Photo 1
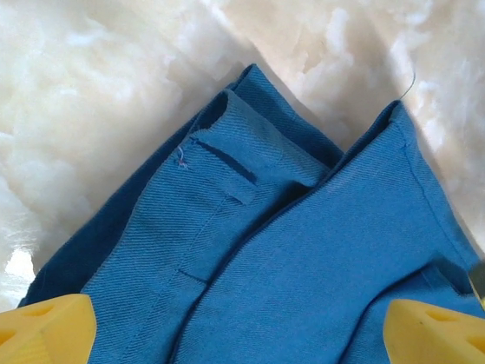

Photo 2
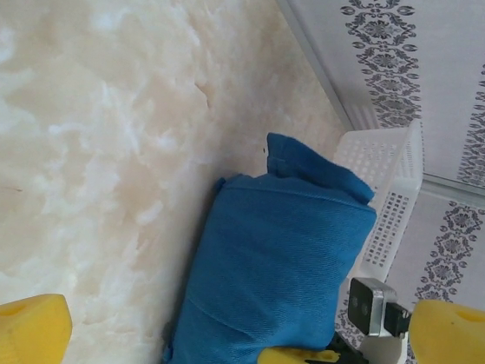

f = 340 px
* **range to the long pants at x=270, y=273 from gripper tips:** 6.6 inches
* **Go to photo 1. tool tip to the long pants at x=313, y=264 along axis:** 4.7 inches
